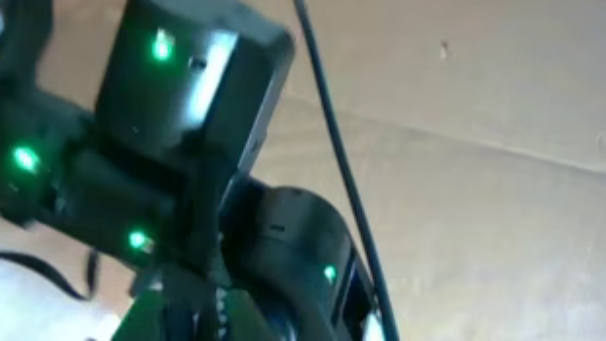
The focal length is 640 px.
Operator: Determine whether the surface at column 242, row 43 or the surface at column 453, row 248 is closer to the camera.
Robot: The surface at column 242, row 43
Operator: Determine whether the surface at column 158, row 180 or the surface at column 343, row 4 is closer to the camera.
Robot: The surface at column 158, row 180
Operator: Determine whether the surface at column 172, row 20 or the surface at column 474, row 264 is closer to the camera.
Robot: The surface at column 172, row 20
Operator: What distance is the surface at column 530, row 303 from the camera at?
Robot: Around 92.3 centimeters
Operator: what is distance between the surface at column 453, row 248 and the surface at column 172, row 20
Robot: Around 76.3 centimeters
